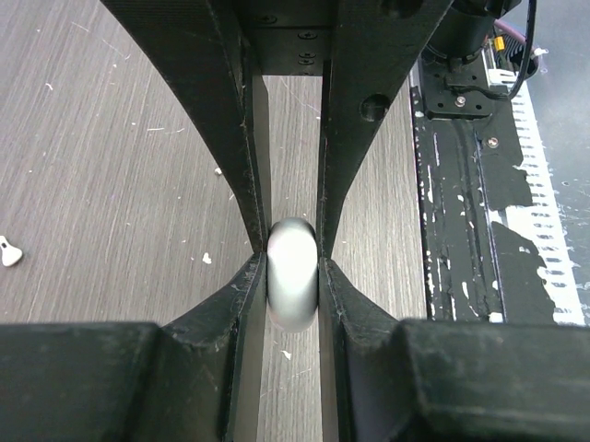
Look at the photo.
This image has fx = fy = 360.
Measured at the fingertips, my distance to the white earbud at [291, 273] is 1.5 cm.
